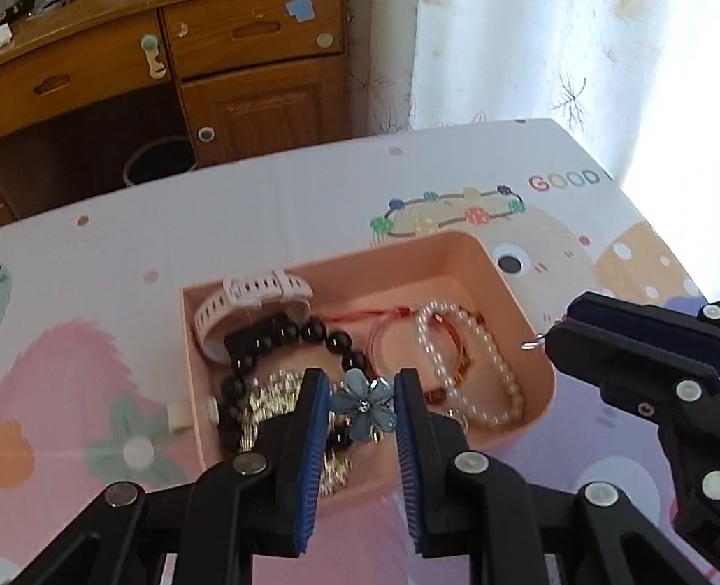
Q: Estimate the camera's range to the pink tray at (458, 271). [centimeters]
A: It's 28 centimeters away.
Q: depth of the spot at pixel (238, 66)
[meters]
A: It's 0.72 meters away.
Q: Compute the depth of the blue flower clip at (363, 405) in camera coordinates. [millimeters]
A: The camera is 130 millimeters from the blue flower clip at (363, 405).
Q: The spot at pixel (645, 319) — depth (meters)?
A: 0.11 meters from the camera.
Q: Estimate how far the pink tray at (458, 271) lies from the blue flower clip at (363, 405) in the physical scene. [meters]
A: Looks like 0.17 meters.
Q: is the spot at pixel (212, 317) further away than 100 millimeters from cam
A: Yes.
